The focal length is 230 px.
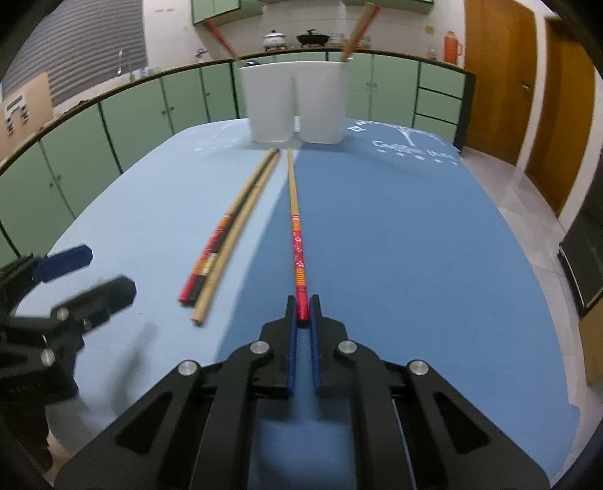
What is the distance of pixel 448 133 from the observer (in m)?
1.443

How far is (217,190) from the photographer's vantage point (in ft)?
0.748

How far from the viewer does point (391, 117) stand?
1.570 m

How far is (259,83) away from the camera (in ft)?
0.826

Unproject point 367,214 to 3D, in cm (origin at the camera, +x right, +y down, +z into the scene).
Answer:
(5.5, -2.7, 18.8)

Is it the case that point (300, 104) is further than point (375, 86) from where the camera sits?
No

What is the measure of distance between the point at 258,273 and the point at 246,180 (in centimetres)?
13.0

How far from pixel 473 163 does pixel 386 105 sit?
2.967 feet

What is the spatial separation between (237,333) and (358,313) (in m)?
0.069

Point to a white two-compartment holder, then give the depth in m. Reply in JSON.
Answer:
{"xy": [322, 101], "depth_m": 0.264}

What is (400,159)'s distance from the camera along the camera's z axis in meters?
0.268

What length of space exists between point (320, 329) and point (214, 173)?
23.4cm

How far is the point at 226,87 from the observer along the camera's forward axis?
1.717 metres

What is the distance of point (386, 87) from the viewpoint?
55.18 inches

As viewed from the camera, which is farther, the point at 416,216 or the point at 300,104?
the point at 300,104

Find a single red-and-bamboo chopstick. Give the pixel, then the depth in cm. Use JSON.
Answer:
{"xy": [296, 226], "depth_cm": 17.2}

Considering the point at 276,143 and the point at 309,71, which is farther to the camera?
the point at 276,143

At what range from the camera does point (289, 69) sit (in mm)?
234

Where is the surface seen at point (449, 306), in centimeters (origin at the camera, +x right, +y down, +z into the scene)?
(9.4, 3.8, 12.2)
